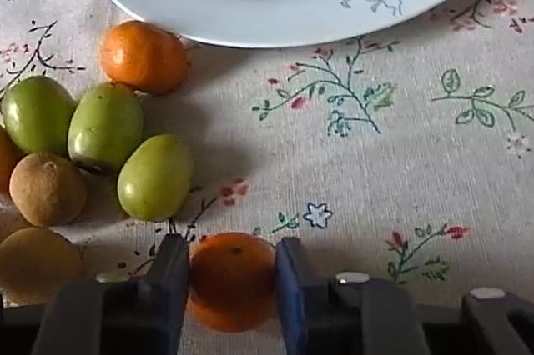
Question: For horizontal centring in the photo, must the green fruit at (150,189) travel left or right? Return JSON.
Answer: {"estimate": "right"}

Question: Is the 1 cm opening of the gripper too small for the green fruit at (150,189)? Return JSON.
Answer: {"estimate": true}

